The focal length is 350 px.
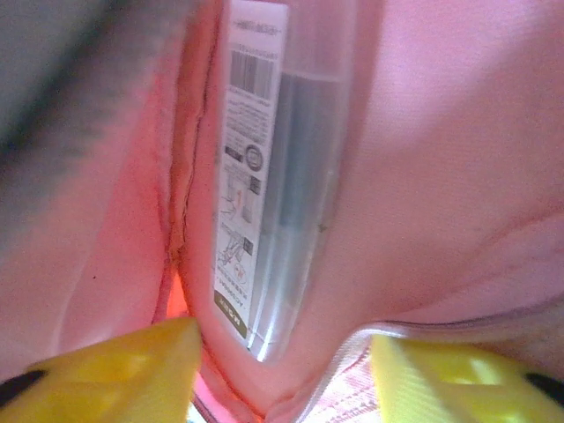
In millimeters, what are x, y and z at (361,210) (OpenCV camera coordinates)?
(22, 0, 94)

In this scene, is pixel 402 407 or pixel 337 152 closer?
pixel 402 407

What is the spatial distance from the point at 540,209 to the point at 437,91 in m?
0.032

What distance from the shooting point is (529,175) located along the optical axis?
0.224 feet

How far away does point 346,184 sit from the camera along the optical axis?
0.316 ft

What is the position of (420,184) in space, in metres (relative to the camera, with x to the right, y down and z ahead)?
(0.033, -0.006, 0.082)

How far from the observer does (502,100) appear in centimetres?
7.0

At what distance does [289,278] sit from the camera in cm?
11.8

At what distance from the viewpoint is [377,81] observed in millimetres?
84

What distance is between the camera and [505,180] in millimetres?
71

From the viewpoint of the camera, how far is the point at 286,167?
108mm

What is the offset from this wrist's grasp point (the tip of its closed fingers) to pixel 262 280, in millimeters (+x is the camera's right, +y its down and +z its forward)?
(-8, -8, 33)

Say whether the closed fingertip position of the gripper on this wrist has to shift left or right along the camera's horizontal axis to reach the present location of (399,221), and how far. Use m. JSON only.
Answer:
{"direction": "right", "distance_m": 0.029}

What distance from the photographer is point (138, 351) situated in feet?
0.238

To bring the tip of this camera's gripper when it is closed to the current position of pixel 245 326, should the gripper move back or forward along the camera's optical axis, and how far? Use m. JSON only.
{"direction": "forward", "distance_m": 0.045}

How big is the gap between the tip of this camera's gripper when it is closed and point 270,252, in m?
0.034

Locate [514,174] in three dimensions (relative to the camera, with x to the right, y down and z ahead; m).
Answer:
(0.048, -0.007, 0.070)

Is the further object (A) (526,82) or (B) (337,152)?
(B) (337,152)

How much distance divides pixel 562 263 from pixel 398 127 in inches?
1.68

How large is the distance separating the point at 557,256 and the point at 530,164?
1.8 cm

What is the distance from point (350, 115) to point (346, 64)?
0.013 meters

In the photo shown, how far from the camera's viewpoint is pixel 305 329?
11.9cm

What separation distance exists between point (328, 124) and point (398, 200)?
0.028m

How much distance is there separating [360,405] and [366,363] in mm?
18

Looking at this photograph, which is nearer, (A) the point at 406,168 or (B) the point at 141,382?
(B) the point at 141,382
